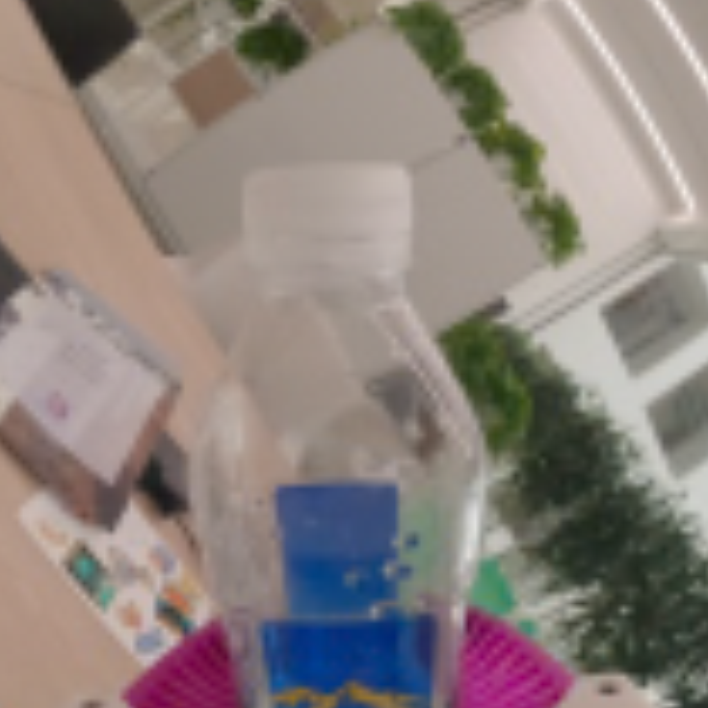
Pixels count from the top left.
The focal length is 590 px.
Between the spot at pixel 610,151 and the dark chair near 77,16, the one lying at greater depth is the spot at pixel 610,151.
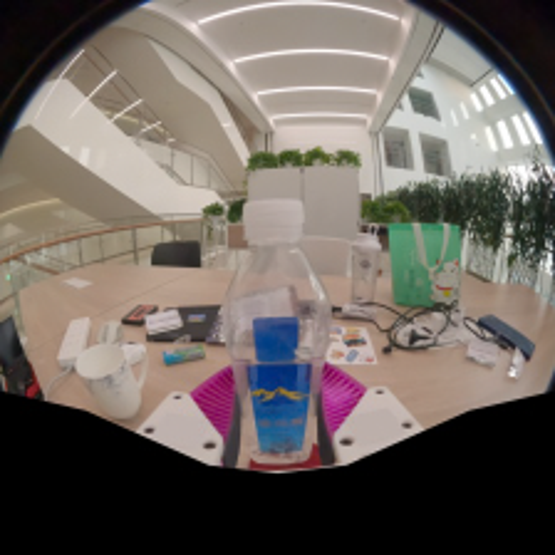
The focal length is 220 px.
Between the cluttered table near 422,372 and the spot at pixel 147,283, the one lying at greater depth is the spot at pixel 147,283.
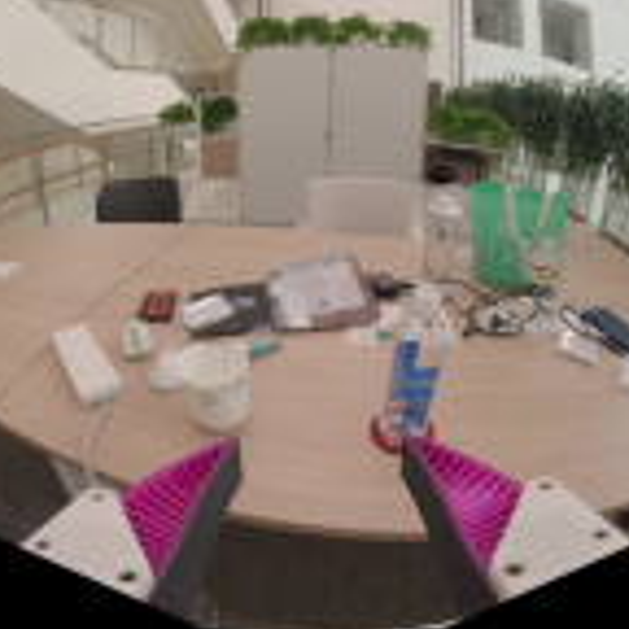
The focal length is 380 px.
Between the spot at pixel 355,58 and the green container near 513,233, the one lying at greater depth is the spot at pixel 355,58.
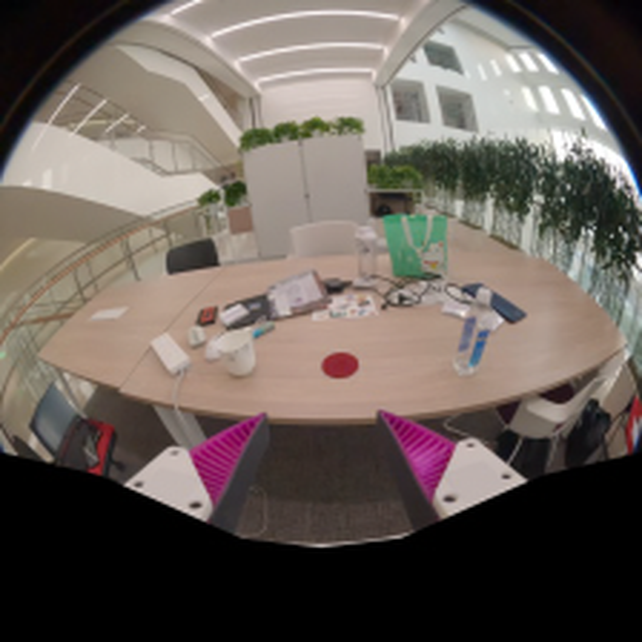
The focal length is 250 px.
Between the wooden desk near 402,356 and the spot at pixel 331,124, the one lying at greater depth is the spot at pixel 331,124.
